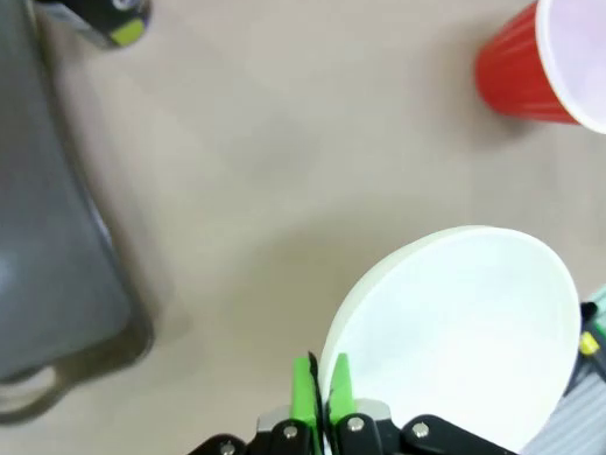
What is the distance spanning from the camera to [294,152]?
282 millimetres

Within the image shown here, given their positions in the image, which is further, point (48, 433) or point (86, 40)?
point (48, 433)

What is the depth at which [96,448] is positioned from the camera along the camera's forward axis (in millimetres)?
294

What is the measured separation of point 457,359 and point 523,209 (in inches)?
8.91

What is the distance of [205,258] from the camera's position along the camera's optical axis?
0.283m

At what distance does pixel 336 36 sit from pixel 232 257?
16.8cm

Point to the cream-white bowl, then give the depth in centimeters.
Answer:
(459, 331), 17.0 centimeters

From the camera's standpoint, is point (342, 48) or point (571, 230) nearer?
point (342, 48)

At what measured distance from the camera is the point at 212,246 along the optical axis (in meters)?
0.283

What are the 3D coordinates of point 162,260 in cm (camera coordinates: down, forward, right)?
(2.3, 27.6, -9.5)

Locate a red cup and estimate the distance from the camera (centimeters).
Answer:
(564, 51), 20.4 centimeters

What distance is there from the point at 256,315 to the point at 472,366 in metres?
0.170

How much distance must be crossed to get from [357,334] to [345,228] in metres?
0.146

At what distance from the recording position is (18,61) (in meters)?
0.215

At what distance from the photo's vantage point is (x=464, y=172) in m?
0.318

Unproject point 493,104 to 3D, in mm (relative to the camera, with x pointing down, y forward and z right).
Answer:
(-96, 300, 150)

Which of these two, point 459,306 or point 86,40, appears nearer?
point 459,306

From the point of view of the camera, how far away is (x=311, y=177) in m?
0.289

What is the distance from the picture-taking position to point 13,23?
0.679 feet
